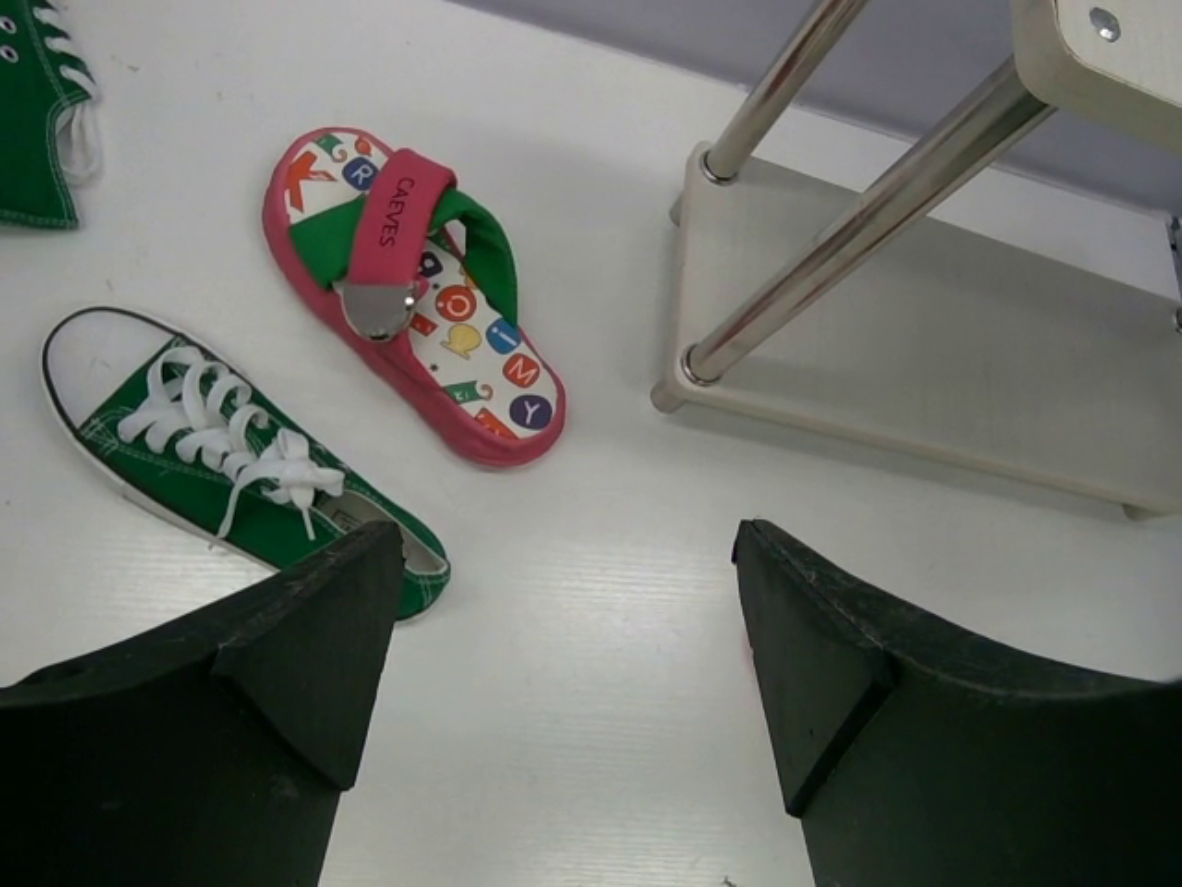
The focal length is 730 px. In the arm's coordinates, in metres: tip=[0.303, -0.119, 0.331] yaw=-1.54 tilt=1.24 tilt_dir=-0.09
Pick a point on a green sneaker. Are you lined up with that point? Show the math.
Green sneaker: at (170, 420)
Where the gripper would land if lowered straight down: (425, 643)
Gap right in the picture ≈ -0.143 m
Gap up in the picture ≈ 0.105 m
Picture right, in the arm's axes = (cos(yaw), sin(yaw)) = (cos(-1.54), sin(-1.54)) = (0.031, -1.000)
Picture up, in the arm's axes = (-sin(yaw), cos(yaw)) = (1.000, 0.031)
Move = gap right × picture right + gap up × picture up = -0.143 × (0.031, -1.000) + 0.105 × (1.000, 0.031) = (0.101, 0.146) m
Goal = tip + move = (0.303, -0.119) + (0.101, 0.146) = (0.404, 0.027) m
Distance to move = √(0.101² + 0.146²) = 0.178 m
Lined up (within 0.02 m)? 0.178 ≥ 0.02, so no
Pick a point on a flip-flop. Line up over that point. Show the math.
Flip-flop: at (359, 211)
Where the gripper would land if lowered straight down: (425, 643)
Gap right in the picture ≈ -0.062 m
Gap up in the picture ≈ 0.250 m
Picture right, in the arm's axes = (cos(yaw), sin(yaw)) = (cos(-1.54), sin(-1.54)) = (0.031, -1.000)
Picture up, in the arm's axes = (-sin(yaw), cos(yaw)) = (1.000, 0.031)
Move = gap right × picture right + gap up × picture up = -0.062 × (0.031, -1.000) + 0.250 × (1.000, 0.031) = (0.248, 0.070) m
Goal = tip + move = (0.303, -0.119) + (0.248, 0.070) = (0.551, -0.049) m
Distance to move = √(0.248² + 0.070²) = 0.258 m
Lined up before the move (within 0.02 m)? 0.258 ≥ 0.02, so no
